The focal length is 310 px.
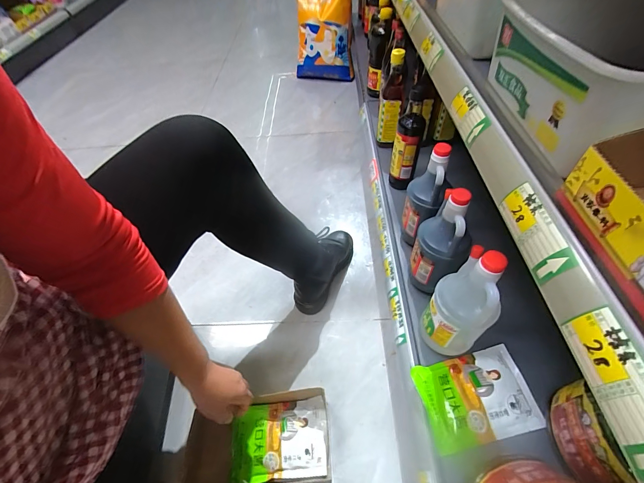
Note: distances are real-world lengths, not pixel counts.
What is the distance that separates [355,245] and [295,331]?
0.291 m

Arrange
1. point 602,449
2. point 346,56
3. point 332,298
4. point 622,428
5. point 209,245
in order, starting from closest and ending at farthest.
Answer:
point 622,428 < point 602,449 < point 332,298 < point 209,245 < point 346,56

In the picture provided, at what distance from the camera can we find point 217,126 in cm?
47.0

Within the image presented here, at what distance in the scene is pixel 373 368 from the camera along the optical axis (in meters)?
0.668

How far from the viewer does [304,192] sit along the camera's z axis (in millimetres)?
1046

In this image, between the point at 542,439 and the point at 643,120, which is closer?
the point at 643,120

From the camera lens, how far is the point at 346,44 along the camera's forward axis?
4.394ft

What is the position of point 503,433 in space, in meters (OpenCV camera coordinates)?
(0.262, 0.277, 0.447)

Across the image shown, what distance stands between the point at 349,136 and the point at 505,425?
1.008m

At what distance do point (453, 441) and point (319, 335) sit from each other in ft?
1.124

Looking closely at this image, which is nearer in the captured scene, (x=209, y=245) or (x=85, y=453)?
(x=85, y=453)

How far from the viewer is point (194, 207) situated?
566 mm

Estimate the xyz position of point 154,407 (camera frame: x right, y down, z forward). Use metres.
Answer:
(-0.343, 0.340, 0.633)

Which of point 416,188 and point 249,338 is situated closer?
point 416,188

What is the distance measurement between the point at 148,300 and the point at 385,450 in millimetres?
498

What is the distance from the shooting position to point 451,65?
462 millimetres

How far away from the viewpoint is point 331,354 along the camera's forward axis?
69.3cm

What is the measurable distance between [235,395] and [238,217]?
300 mm

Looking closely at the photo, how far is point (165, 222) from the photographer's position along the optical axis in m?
0.572

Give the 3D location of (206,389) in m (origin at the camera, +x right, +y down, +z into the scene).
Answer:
(-0.160, 0.206, 0.431)

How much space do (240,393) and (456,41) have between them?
1.970 feet

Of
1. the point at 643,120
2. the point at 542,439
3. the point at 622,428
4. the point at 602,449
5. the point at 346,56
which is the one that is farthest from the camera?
the point at 346,56

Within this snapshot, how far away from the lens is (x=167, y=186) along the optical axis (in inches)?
21.36
